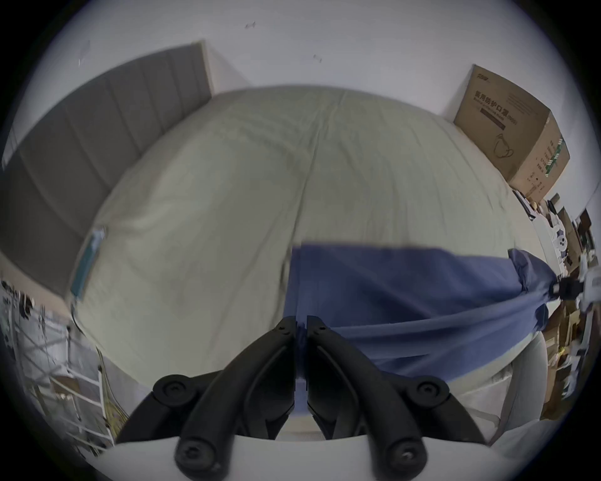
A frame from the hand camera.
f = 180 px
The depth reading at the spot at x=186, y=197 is 0.260 metres.
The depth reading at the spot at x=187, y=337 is 0.151 metres.
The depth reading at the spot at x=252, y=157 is 0.312 metres.
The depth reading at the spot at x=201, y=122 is 0.453 metres.
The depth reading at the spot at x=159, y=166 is 0.322 metres.
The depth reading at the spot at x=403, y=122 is 0.467 metres.
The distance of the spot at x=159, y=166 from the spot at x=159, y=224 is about 0.216 metres.
